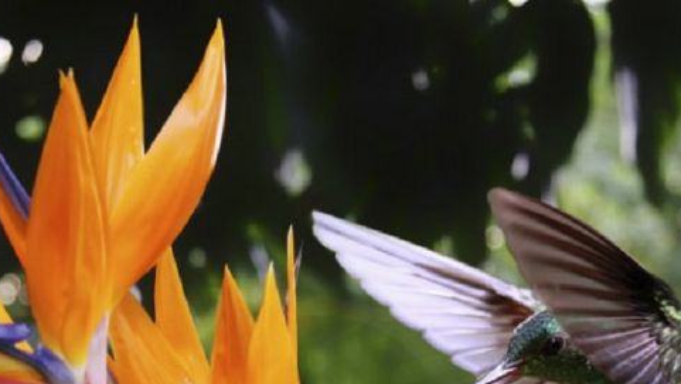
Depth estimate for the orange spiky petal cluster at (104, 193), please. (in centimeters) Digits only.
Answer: 73.9
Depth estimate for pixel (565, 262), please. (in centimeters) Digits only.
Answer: 75.3
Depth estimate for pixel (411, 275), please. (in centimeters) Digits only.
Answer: 84.1
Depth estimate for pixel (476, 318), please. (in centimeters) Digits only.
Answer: 89.8
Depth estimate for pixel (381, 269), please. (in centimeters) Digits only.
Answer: 82.8
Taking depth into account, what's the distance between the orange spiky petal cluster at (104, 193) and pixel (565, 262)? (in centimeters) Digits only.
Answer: 15.2
